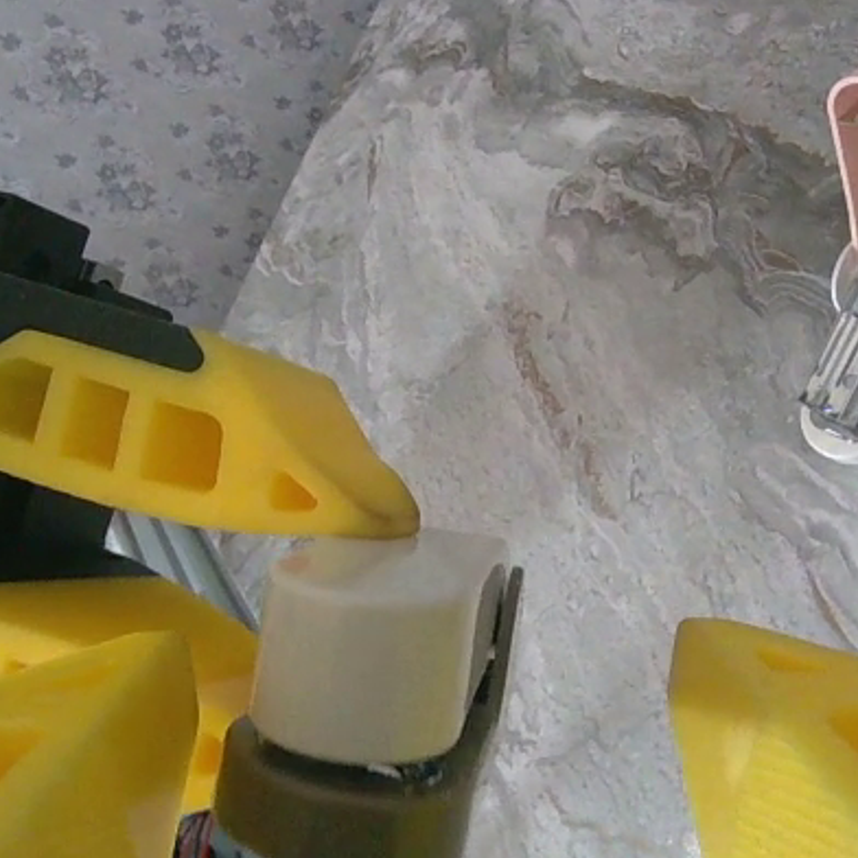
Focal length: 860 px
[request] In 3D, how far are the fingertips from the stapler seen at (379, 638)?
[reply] about 0.6 in
